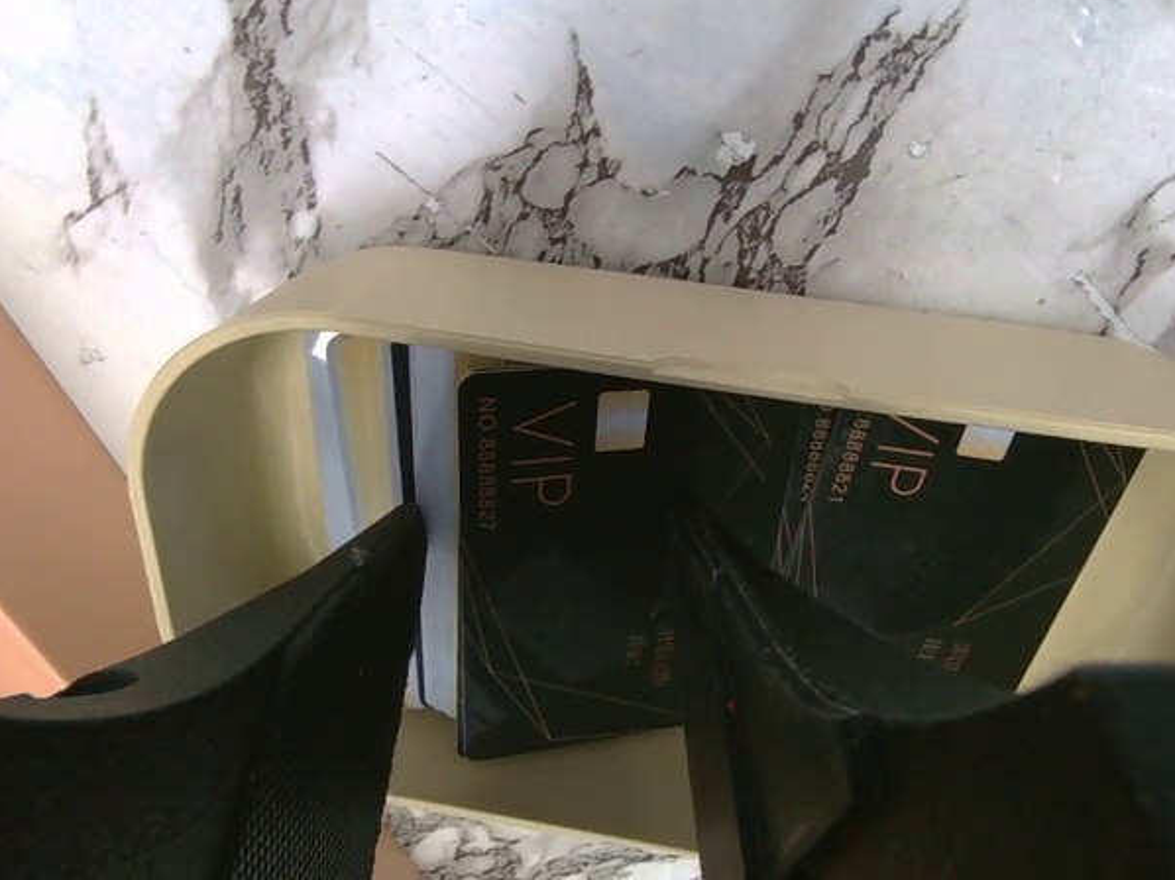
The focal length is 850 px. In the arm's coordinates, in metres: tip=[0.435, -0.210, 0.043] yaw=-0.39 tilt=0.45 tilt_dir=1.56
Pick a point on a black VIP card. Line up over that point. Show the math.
Black VIP card: pixel (564, 458)
Spot straight below the gripper: (546, 524)
Error right in the picture ~ 0.003 m
Error up in the picture ~ 0.013 m
Picture right, in the arm's axes = (cos(yaw), sin(yaw)) = (cos(-0.39), sin(-0.39)) = (0.925, -0.380)
Picture up, in the arm's axes = (-sin(yaw), cos(yaw)) = (0.380, 0.925)
Move = error right * picture right + error up * picture up = 0.003 * (0.925, -0.380) + 0.013 * (0.380, 0.925) = (0.008, 0.011) m
Target = tip + move = (0.435, -0.210) + (0.008, 0.011) = (0.443, -0.199) m
Length of the move = sqrt(0.008**2 + 0.011**2) = 0.014 m
Lined up before the move (within 0.02 m)? 0.014 < 0.02, so yes
